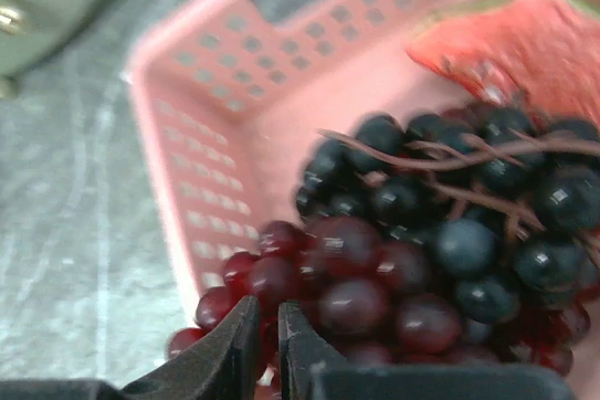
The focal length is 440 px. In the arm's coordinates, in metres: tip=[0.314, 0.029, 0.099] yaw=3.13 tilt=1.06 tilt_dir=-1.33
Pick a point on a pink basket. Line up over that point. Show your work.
Pink basket: pixel (235, 91)
Where the gripper would land: (349, 305)
Gap right in the picture ≈ -0.051 m
Gap up in the picture ≈ 0.114 m
Picture right, in the arm's axes = (cos(yaw), sin(yaw)) = (cos(3.13), sin(3.13)) = (-1.000, 0.012)
Picture up, in the arm's axes = (-sin(yaw), cos(yaw)) = (-0.012, -1.000)
Move = gap right × picture right + gap up × picture up = -0.051 × (-1.000, 0.012) + 0.114 × (-0.012, -1.000) = (0.050, -0.115) m
New position = tip + move = (0.314, 0.029) + (0.050, -0.115) = (0.364, -0.086) m
Length of the move = √(0.050² + (-0.115)²) = 0.125 m
Lined up before moving (within 0.02 m)? 0.125 ≥ 0.02, so no
